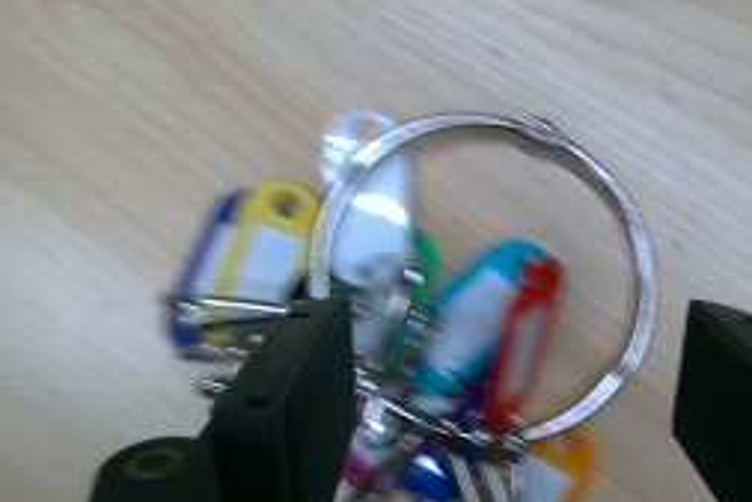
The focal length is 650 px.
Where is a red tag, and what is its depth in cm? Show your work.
Position in the image: (530, 316)
Edge pixels: (498, 432), (546, 260)
Size in the image = sqrt((546 - 498)^2 + (432 - 260)^2) = 179 px
Real size ≈ 4.5 cm
Depth = focal length * real size / size in the image = 650 * 4.5 / 179 = 16.3 cm
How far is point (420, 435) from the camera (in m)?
0.160
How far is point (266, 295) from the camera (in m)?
0.163
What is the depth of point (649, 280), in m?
0.173
